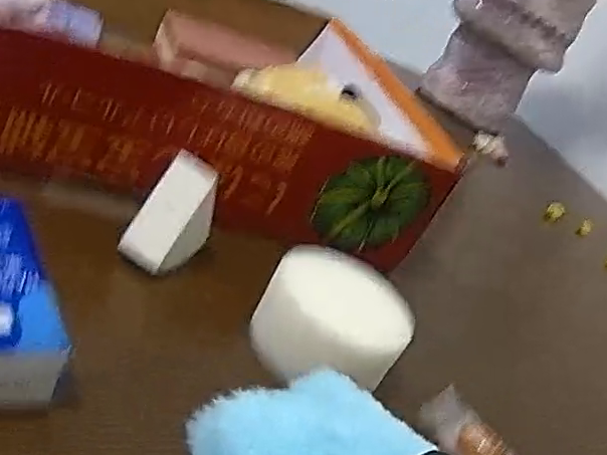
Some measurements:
Judging sizes from this photo as if everything were the same distance away, would you overestimate or underestimate the size of the white foam wedge relative to the fluffy light-blue plush toy?
(1) overestimate (2) underestimate
(2) underestimate
Which way should a virtual pan shift the view, right or left, so that the white foam wedge drifts toward the edge?
(1) right (2) left
(1) right
If this picture were projected onto a translucent screen, which side would the white foam wedge be on for someone watching from behind it: left or right?
(1) right (2) left
(1) right
Pushing the red cardboard box @ x=69, y=106 from its left side in the image, would it travel toward the edge or the middle of the photo?
(1) the edge (2) the middle
(2) the middle
If a depth cutoff kept only the closer of the white foam wedge and the fluffy light-blue plush toy, would the white foam wedge be kept?
(1) yes (2) no
(2) no
